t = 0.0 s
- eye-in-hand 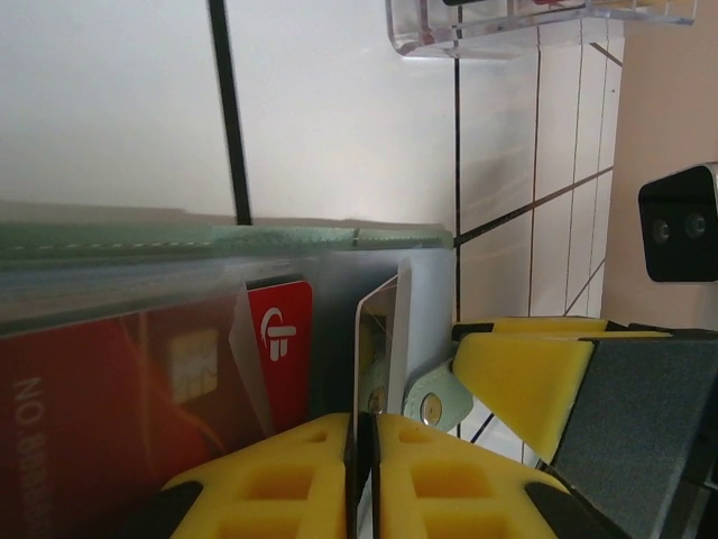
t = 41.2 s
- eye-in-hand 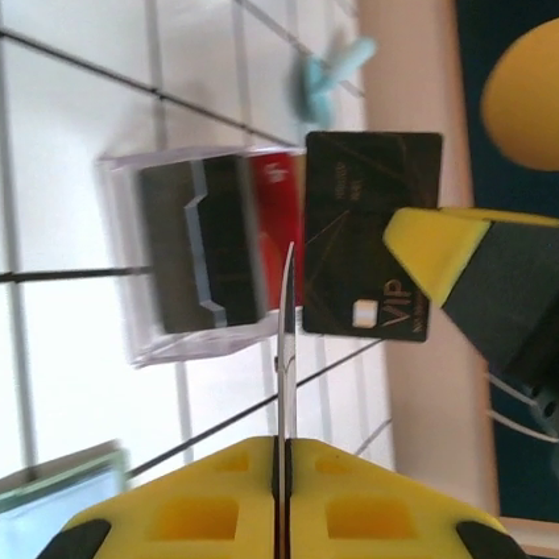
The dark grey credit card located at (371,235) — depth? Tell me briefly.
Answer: 21.2 cm or so.
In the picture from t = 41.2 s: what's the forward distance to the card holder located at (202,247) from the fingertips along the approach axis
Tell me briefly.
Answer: Roughly 17.2 cm ahead of the tips.
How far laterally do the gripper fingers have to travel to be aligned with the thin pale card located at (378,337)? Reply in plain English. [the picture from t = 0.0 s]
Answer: Roughly 0.4 cm right for the thin pale card located at (378,337).
